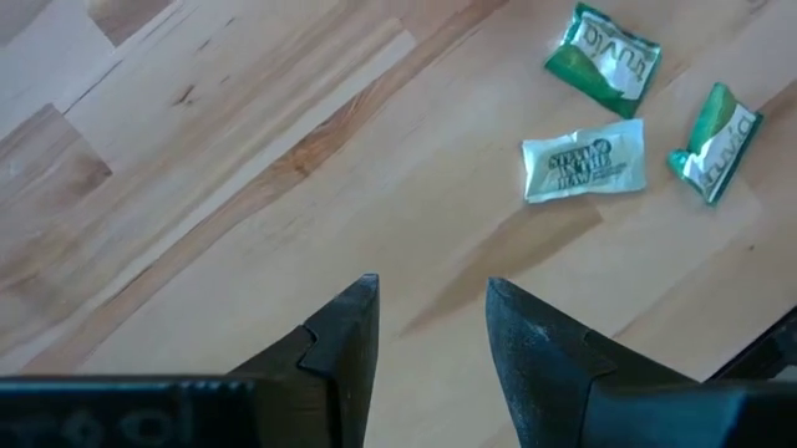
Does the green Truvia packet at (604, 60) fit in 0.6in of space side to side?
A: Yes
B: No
B: No
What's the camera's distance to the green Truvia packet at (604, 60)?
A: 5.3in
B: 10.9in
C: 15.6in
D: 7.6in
D: 7.6in
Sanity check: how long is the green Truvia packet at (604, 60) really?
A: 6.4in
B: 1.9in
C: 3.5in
B: 1.9in
